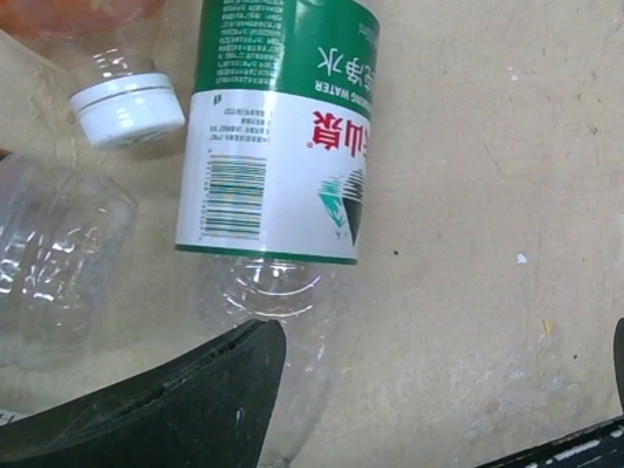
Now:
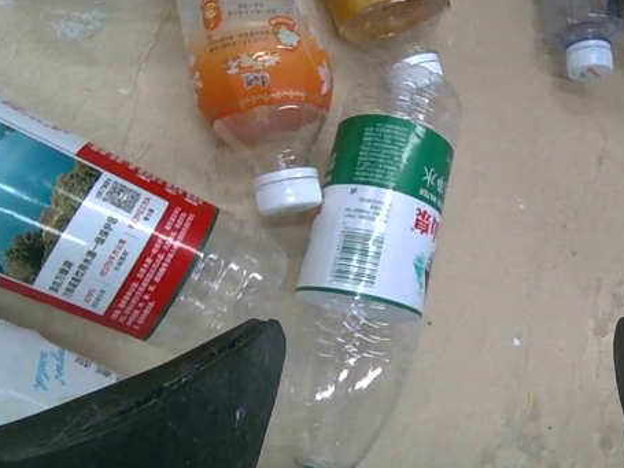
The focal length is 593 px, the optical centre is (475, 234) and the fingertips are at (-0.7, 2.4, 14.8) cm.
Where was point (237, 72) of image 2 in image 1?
out of view
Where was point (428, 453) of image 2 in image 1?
[413, 412]
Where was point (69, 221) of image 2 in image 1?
out of view
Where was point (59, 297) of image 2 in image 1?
out of view
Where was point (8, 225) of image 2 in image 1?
out of view
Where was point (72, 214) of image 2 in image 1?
out of view
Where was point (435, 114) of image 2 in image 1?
out of view
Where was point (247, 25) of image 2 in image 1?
out of view
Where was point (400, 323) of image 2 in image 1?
[310, 282]
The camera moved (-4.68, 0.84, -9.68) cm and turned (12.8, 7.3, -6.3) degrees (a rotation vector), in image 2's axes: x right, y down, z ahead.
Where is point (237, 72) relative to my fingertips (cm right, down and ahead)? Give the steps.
Same point in image 1: out of view, so can't triangulate
Depth ≈ 25.1 cm
Right of the camera = (x - centre x) * depth / focal length = (237 - 475) * 25.1 / 593 = -10.1 cm
Down from the camera = (y - centre y) * depth / focal length = (72 - 234) * 25.1 / 593 = -6.9 cm
Offset = (right, down, depth) - fingertips = (-10.1, -6.9, 25.1) - (-0.7, 2.4, 14.8) = (-9.4, -9.3, 10.3) cm
Is that point where the fingertips would close? no
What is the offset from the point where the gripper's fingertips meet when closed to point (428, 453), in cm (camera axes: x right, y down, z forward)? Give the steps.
Same point in image 1: (413, 412)
Lens distortion: small
Without the rotation = (413, 412) rotated by (-12.8, -7.3, 6.3) degrees = (295, 563)
Shift in x = 295 - 428 = -133 px
Pixels from centre = 295 - 475 = -180 px
Depth = (focal length * move right - pixels from centre * move ahead) / shift = (593 * (-4.68) - (-180) * (-9.68)) / (-133) = (-2775.24 - 1742.4) / (-133) = -4517.64 / (-133) = 34.0 cm
Right of the camera = (x - centre x) * depth / focal length = (428 - 475) * 34.0 / 593 = -2.7 cm
Down from the camera = (y - centre y) * depth / focal length = (453 - 234) * 34.0 / 593 = 12.6 cm
Offset = (right, down, depth) - fingertips = (-2.7, 12.6, 34.0) - (-0.7, 2.4, 14.8) = (-2.0, 10.2, 19.2) cm
Is that point where the fingertips would close? no
